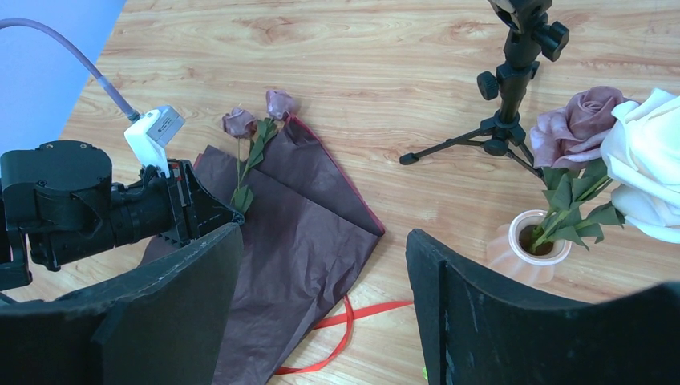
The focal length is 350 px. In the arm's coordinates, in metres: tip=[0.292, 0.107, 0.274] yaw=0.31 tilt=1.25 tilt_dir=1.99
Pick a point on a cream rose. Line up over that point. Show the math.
Cream rose: at (641, 143)
Spot straight below the gripper: (408, 285)
Gap right in the image: about 0.125 m
Gap up in the image: about 0.026 m
Image right, in the arm's axes = (cos(yaw), sin(yaw)) = (cos(0.31), sin(0.31)) = (0.952, 0.305)
Image up, in the arm's axes = (-sin(yaw), cos(yaw)) = (-0.305, 0.952)
Move = gap right * image right + gap up * image up = 0.125 * (0.952, 0.305) + 0.026 * (-0.305, 0.952) = (0.111, 0.063) m
New position = tip + move = (0.292, 0.107) + (0.111, 0.063) = (0.403, 0.170) m
Distance to move = sqrt(0.111^2 + 0.063^2) = 0.128 m
Lined up before moving (within 0.02 m)? 0.128 >= 0.02, so no
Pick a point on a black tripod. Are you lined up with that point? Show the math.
Black tripod: at (534, 38)
Spot straight below the gripper: (408, 285)
Gap right in the image: about 0.114 m
Gap up in the image: about 0.124 m
Image right, in the arm's axes = (cos(yaw), sin(yaw)) = (cos(0.31), sin(0.31)) = (0.952, 0.305)
Image up, in the arm's axes = (-sin(yaw), cos(yaw)) = (-0.305, 0.952)
Move = gap right * image right + gap up * image up = 0.114 * (0.952, 0.305) + 0.124 * (-0.305, 0.952) = (0.071, 0.153) m
New position = tip + move = (0.292, 0.107) + (0.071, 0.153) = (0.363, 0.260) m
Distance to move = sqrt(0.071^2 + 0.153^2) = 0.169 m
Lined up (within 0.02 m)? 0.169 >= 0.02, so no
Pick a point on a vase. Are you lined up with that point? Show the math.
Vase: at (523, 266)
Spot straight below the gripper: (408, 285)
Gap right in the image: about 0.100 m
Gap up in the image: about 0.001 m
Image right, in the arm's axes = (cos(yaw), sin(yaw)) = (cos(0.31), sin(0.31)) = (0.952, 0.305)
Image up, in the arm's axes = (-sin(yaw), cos(yaw)) = (-0.305, 0.952)
Move = gap right * image right + gap up * image up = 0.100 * (0.952, 0.305) + 0.001 * (-0.305, 0.952) = (0.095, 0.031) m
New position = tip + move = (0.292, 0.107) + (0.095, 0.031) = (0.387, 0.138) m
Distance to move = sqrt(0.095^2 + 0.031^2) = 0.100 m
Lined up (within 0.02 m)? 0.100 >= 0.02, so no
